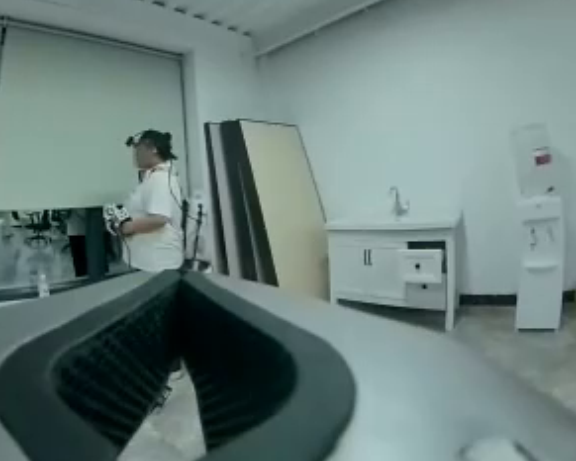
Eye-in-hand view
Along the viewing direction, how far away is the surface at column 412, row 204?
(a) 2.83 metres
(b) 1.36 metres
a
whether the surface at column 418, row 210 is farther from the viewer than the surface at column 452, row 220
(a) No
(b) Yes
b
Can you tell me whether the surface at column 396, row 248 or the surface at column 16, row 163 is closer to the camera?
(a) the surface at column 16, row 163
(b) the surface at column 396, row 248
a
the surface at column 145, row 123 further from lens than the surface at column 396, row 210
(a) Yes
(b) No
b
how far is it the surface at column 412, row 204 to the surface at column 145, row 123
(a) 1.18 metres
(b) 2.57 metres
b
